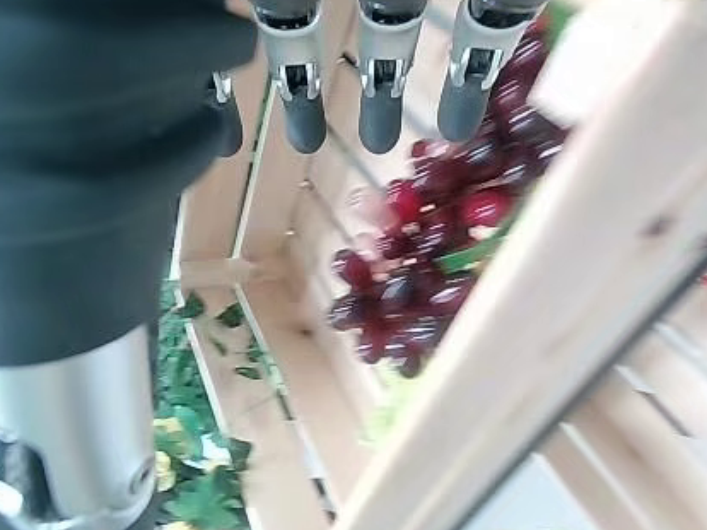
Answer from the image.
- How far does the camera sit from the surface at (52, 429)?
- about 7.0cm
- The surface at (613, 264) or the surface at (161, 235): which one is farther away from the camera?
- the surface at (613, 264)
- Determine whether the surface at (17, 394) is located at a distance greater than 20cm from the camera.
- no
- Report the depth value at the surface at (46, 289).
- about 5.9cm
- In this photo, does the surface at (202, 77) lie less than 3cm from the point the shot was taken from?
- no
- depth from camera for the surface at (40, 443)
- about 7.1cm
